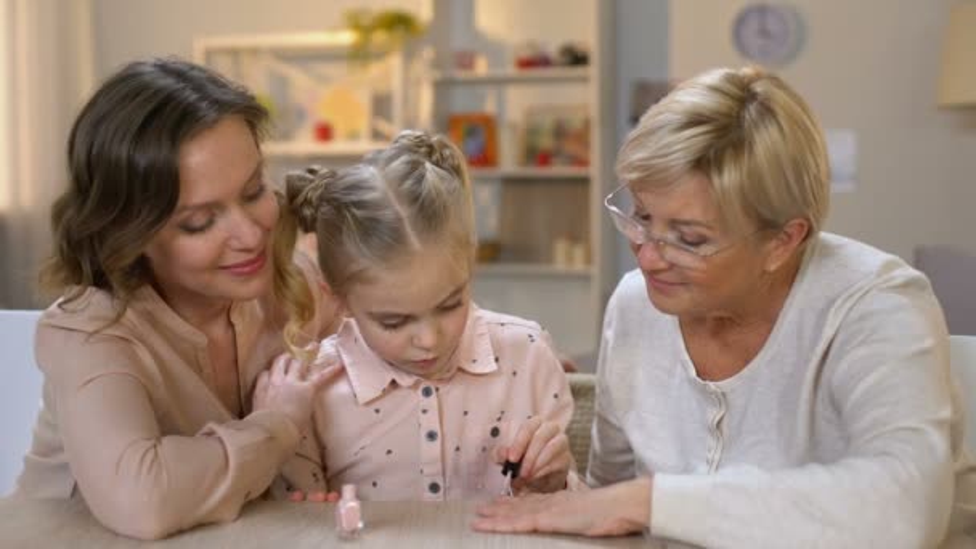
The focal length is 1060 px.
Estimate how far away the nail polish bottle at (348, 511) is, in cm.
113.2
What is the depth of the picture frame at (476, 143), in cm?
484.8
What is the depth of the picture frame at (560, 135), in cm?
479.3
